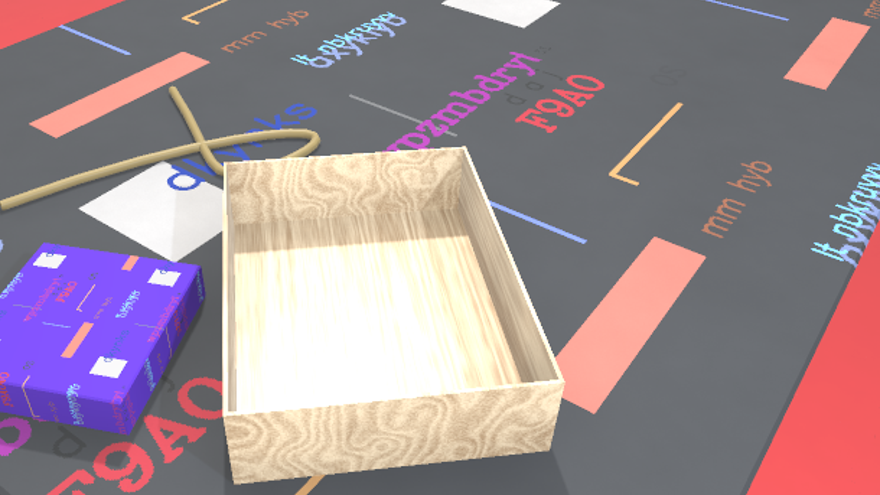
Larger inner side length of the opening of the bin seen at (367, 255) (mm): 162
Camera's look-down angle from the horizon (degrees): 38
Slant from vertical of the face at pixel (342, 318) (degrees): 90
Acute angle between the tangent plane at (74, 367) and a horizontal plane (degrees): 0
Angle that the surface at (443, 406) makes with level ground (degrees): 90
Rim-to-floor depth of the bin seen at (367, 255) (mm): 38
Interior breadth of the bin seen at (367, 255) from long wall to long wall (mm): 122
